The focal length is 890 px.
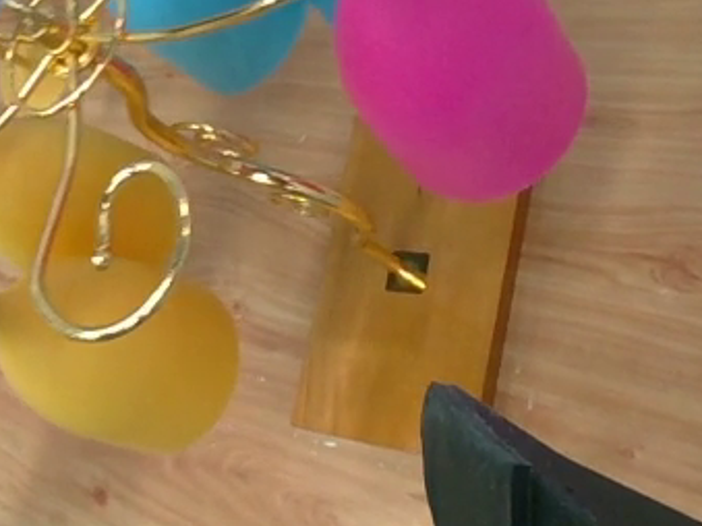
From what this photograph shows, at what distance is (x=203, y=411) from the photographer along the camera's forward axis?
38.4 centimetres

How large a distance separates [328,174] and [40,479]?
328 mm

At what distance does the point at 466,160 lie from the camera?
1.103 feet

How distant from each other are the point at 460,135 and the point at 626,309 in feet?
0.732

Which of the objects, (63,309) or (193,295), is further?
(193,295)

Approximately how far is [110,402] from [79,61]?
13.5 cm

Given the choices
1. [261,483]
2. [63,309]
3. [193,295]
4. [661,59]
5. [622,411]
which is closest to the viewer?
[63,309]

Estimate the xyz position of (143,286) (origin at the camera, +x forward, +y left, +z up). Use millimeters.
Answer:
(359, 86, -10)

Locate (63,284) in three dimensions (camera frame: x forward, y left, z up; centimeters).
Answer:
(34.0, 11.4, -0.9)

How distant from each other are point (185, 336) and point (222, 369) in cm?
2.8

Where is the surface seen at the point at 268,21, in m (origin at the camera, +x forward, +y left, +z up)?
(0.416, 0.040, 0.112)

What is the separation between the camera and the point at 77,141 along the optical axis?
0.294 metres

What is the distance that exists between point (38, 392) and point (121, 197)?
0.102 m

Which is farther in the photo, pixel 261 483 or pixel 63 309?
pixel 261 483

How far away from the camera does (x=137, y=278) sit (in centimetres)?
36.1

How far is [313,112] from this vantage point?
64.2cm

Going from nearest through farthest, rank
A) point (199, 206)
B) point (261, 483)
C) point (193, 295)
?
point (193, 295) → point (261, 483) → point (199, 206)

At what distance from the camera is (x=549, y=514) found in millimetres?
92

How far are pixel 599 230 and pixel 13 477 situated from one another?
482 millimetres

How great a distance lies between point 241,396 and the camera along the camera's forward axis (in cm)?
60.5

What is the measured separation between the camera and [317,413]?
1.816ft

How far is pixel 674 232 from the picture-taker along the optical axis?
50.5 cm

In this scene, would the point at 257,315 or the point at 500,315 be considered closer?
the point at 500,315
